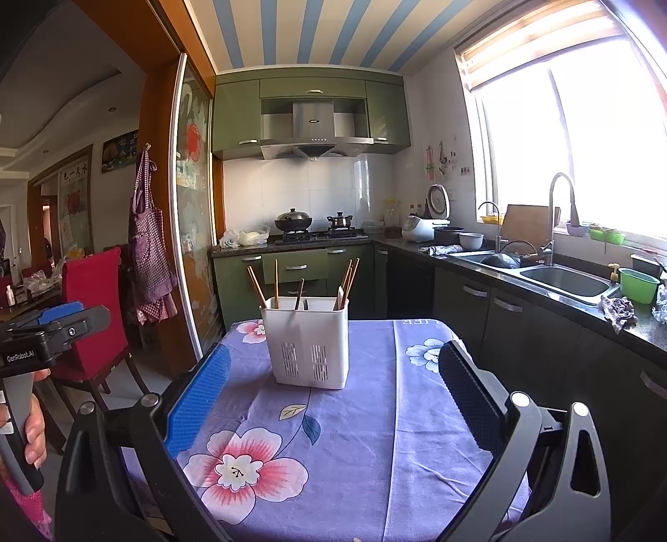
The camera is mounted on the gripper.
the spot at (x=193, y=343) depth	1341 millimeters
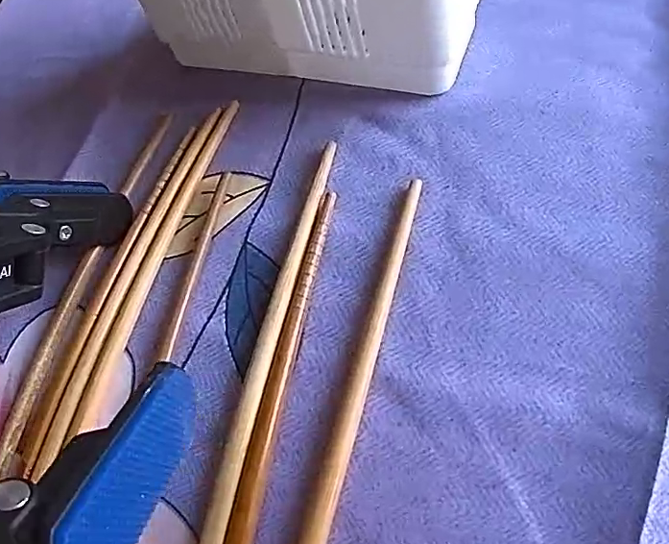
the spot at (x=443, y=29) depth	183 millimeters
